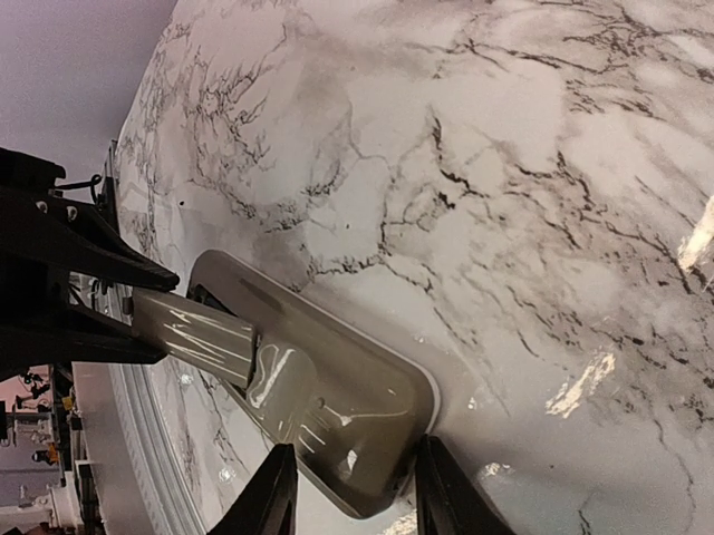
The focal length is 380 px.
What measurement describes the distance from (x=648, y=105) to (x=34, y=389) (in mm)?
4028

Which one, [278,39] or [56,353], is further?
[278,39]

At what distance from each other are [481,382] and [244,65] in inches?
8.32

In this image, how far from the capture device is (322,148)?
0.141 metres

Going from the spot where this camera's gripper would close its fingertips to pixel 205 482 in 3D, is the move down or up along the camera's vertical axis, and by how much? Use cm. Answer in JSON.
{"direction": "down", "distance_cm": 7.4}

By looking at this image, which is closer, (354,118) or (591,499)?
(591,499)

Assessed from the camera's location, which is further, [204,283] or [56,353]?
[204,283]

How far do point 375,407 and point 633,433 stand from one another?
6.2cm

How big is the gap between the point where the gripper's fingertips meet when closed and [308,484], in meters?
0.050

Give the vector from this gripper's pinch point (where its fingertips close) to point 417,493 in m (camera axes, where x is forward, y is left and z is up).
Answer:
(-0.002, -0.017, -0.012)

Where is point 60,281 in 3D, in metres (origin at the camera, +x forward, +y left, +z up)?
(0.139, 0.129, -0.007)

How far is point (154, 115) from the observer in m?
0.349

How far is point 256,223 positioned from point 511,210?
0.377 ft

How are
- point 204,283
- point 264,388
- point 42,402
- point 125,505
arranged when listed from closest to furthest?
point 264,388
point 204,283
point 125,505
point 42,402

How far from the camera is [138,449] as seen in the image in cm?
28.7

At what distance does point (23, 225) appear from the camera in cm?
9.7

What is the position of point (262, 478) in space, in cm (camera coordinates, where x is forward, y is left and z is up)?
(7.4, 1.9, -4.7)

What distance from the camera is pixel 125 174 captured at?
409 millimetres

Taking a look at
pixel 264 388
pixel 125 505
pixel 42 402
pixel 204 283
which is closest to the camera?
pixel 264 388

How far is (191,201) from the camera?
0.230 m

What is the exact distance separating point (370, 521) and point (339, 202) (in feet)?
0.356

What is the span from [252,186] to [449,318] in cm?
11.7

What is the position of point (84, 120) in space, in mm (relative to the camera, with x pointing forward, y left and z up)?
(501, 436, 238)

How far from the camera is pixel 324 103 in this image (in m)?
0.144

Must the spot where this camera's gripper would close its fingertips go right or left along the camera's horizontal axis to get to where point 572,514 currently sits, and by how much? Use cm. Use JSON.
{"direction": "right", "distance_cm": 5.0}

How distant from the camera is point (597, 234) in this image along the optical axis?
73 millimetres

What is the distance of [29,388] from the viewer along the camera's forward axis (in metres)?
2.530
